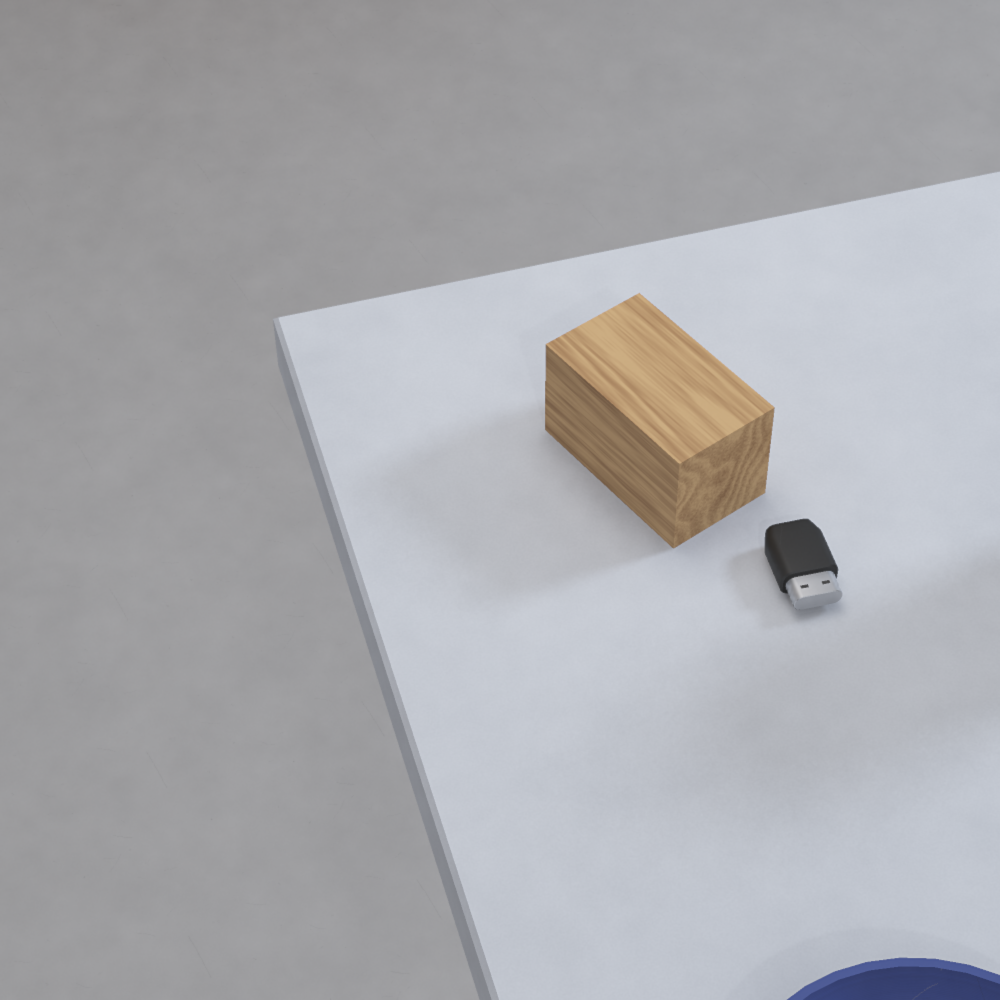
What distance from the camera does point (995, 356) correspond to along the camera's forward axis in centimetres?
91.8

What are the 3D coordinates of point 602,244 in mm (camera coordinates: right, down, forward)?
(100, -249, 2283)

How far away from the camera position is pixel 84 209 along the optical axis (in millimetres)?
2324

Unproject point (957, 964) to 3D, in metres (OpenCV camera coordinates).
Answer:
(0.137, 0.139, 0.704)

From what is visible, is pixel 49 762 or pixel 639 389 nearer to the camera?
pixel 639 389

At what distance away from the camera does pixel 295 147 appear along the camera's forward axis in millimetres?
2385

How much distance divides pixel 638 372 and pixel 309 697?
1.11 metres

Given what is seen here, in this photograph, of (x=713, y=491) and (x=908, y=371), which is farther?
(x=908, y=371)

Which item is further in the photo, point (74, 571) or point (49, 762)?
point (74, 571)

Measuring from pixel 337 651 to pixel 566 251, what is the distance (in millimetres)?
530

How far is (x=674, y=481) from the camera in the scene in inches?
32.60

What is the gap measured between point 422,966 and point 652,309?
0.98 meters

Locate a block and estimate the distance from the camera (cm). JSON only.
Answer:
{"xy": [657, 419], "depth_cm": 83.3}

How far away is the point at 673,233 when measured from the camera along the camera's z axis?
2.29 meters

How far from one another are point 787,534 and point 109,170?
163.8 centimetres

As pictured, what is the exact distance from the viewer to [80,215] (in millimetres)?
2318

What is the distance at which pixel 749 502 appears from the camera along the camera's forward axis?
0.87m

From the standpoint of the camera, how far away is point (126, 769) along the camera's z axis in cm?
187.3
